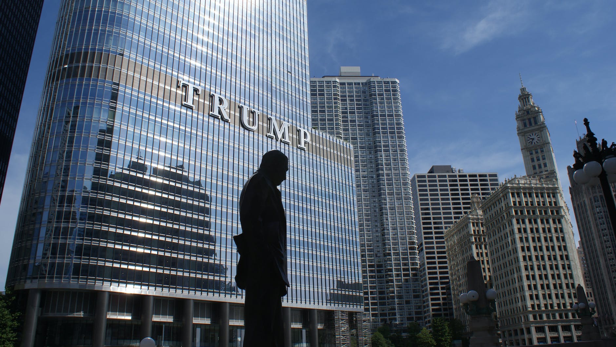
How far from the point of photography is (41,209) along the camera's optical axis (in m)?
54.4

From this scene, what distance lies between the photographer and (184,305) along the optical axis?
5984 centimetres

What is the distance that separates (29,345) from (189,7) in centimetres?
5546

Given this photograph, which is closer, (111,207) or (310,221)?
(111,207)

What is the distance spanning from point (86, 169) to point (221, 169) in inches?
792

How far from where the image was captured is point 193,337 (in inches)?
2384

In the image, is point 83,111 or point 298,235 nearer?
point 83,111

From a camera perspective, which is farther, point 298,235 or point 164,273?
point 298,235

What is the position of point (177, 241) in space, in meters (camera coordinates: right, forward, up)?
(-18.06, 61.72, -9.33)

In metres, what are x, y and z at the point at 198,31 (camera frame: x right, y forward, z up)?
(-18.74, 76.06, 24.12)

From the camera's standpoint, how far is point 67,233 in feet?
173

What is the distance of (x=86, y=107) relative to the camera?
59.5 meters

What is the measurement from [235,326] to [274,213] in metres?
60.4

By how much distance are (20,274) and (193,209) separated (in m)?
22.1

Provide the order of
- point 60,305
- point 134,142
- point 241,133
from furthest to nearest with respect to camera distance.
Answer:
point 241,133 → point 134,142 → point 60,305

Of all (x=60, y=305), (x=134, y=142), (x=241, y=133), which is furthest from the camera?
(x=241, y=133)

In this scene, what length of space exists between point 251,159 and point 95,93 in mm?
26234

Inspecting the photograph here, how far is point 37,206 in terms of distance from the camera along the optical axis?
180ft

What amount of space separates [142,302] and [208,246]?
466 inches

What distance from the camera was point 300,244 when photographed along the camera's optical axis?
7612 cm

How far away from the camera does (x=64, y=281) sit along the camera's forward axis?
5081 centimetres

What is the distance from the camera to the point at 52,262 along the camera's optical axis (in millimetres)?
51406

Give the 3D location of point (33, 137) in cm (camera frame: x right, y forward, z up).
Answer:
(-3808, 6200, 501)
